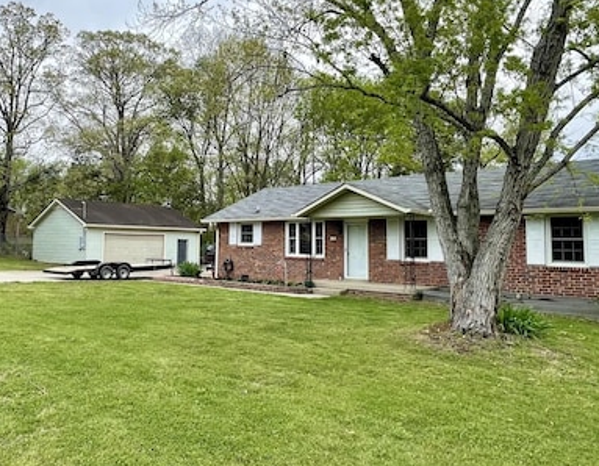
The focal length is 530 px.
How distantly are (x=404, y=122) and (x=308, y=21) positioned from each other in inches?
92.0

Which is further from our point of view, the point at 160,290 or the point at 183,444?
the point at 160,290

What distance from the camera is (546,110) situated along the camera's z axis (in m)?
8.29

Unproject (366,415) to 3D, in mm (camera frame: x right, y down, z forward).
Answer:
(604, 1691, 5159)

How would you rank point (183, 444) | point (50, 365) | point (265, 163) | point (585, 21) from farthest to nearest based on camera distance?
point (265, 163) → point (585, 21) → point (50, 365) → point (183, 444)

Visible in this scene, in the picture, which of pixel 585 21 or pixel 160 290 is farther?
pixel 160 290

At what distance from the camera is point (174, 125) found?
107 ft

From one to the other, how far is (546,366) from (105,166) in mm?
31169

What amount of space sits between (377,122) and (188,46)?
214 inches

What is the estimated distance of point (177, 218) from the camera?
30615 millimetres

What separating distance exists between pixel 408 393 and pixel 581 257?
924cm

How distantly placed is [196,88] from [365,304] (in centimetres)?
2182

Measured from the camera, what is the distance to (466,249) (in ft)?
30.1

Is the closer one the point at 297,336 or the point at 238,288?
the point at 297,336

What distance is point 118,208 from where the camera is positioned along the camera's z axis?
93.0 feet

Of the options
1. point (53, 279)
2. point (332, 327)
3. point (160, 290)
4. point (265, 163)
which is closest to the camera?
point (332, 327)

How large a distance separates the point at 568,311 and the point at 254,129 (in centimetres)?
2315

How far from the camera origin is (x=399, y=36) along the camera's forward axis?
865 cm

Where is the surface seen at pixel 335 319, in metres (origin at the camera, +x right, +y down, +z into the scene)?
(0.68, 1.71, 10.83)

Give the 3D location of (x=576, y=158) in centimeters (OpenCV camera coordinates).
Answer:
(804, -223, 1639)

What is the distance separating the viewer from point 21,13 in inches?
1101

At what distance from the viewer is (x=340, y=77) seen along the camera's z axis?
8.69 metres

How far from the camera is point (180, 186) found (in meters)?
35.5
